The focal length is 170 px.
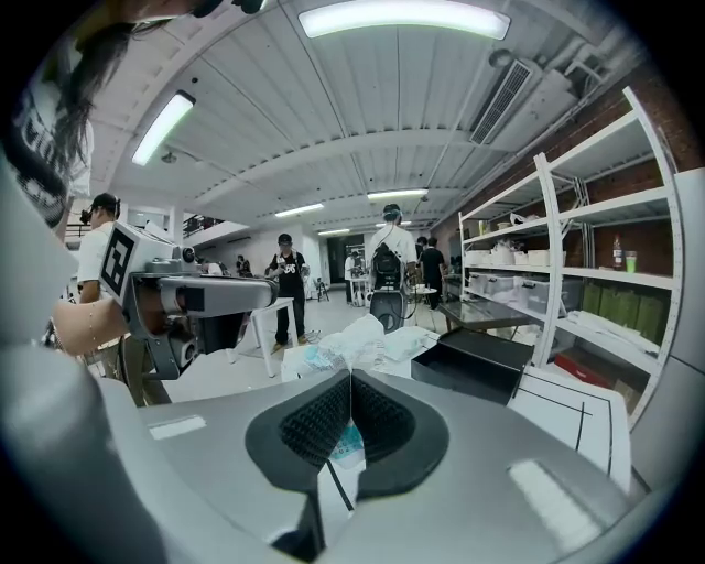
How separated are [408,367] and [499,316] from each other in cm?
115.7

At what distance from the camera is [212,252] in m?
5.269

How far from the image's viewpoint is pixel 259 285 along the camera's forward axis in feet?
0.457

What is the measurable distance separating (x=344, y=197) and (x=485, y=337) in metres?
4.369

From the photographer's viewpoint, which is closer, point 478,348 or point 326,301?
point 478,348

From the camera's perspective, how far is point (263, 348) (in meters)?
1.533

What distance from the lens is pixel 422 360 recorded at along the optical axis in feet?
1.380

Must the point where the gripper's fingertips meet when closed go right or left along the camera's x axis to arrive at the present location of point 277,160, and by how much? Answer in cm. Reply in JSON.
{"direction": "left", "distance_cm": 116.0}

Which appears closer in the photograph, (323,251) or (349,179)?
(349,179)

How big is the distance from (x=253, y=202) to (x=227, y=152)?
1.849 metres

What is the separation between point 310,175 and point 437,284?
3409 millimetres

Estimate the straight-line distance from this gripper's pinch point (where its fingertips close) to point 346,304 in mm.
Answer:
4715

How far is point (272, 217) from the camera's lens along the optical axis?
4485mm

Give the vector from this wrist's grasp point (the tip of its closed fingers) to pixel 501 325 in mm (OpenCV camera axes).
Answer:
(1123, 237, 874)

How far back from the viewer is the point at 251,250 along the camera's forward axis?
5253 millimetres

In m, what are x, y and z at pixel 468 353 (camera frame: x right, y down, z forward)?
(0.299, 0.171, 0.361)

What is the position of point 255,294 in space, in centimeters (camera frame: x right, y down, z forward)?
(-8.6, 0.7, 13.6)

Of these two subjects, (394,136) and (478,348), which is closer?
(478,348)

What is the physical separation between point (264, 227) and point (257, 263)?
4.197ft

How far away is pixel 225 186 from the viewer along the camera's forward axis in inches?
93.01

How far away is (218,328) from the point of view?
15.2cm

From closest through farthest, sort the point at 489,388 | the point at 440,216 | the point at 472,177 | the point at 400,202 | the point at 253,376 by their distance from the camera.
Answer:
the point at 489,388 → the point at 253,376 → the point at 472,177 → the point at 400,202 → the point at 440,216

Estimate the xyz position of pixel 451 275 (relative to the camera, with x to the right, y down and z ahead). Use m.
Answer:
(2.577, -0.278, 3.967)

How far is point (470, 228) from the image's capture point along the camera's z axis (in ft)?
9.034

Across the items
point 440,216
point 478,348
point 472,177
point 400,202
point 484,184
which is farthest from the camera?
point 440,216

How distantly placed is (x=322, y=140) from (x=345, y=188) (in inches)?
65.18

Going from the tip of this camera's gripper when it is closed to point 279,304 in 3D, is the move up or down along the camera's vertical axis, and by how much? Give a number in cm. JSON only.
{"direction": "down", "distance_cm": 14.8}
